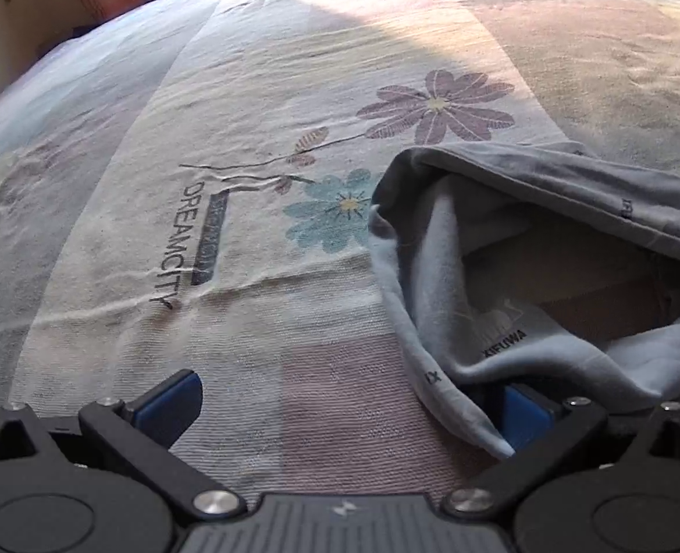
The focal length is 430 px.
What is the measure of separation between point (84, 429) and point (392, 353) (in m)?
0.119

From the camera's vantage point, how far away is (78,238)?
274mm

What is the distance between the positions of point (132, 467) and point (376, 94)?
0.296m

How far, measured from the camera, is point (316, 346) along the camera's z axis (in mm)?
180

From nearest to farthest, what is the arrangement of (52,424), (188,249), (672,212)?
(52,424)
(672,212)
(188,249)

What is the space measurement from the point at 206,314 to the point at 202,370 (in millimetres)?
31

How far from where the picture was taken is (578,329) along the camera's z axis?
0.155 m

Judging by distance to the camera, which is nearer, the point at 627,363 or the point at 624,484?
the point at 624,484

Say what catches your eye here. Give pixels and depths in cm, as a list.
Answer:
- sweatshirt (611, 252): 16.8 cm
- bed sheet (244, 124): 31.6 cm

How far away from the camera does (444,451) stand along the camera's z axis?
0.140 metres

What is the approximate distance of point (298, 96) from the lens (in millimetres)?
327

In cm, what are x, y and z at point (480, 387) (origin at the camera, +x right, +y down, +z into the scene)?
(4.5, 3.6, 13.2)

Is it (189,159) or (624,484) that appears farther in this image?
(189,159)

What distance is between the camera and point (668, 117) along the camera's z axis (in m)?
0.215

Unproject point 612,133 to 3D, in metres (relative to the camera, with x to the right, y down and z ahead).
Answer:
(0.169, -0.088, 0.220)

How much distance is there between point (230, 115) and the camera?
0.330 m

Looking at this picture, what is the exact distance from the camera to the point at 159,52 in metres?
0.540

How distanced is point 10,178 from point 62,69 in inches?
21.67
